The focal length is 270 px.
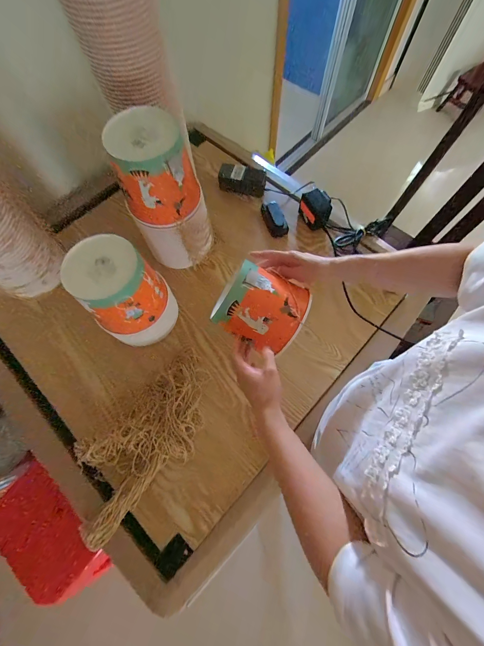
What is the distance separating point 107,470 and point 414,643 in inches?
19.97

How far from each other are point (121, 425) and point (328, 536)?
16.01 inches

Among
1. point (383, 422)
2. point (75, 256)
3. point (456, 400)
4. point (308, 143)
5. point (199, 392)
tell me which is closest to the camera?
point (456, 400)

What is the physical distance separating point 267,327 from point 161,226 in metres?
0.318

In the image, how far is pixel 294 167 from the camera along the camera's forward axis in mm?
1818

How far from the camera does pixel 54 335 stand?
0.626 m

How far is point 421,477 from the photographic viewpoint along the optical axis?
0.225 m

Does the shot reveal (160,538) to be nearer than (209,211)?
Yes

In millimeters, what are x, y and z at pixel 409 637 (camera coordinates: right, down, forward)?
(121, 226, 191)

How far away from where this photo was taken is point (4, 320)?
638mm

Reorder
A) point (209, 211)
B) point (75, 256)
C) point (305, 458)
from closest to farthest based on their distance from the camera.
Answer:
point (305, 458) < point (75, 256) < point (209, 211)

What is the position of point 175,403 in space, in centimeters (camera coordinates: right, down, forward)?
(-13.6, 16.5, 54.6)

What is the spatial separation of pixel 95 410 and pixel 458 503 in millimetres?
595

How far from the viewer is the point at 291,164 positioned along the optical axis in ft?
5.904

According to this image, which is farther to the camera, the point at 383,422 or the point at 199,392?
the point at 199,392

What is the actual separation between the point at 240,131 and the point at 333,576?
1.562m

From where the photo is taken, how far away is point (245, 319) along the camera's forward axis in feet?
1.488

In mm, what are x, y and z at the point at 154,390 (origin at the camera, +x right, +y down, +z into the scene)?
(-184, 143, 561)

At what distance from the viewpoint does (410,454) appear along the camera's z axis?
24.8cm

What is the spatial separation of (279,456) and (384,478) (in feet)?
0.505

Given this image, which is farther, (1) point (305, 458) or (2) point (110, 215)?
(2) point (110, 215)

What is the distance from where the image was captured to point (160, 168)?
0.446 m

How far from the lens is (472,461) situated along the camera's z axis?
199 mm
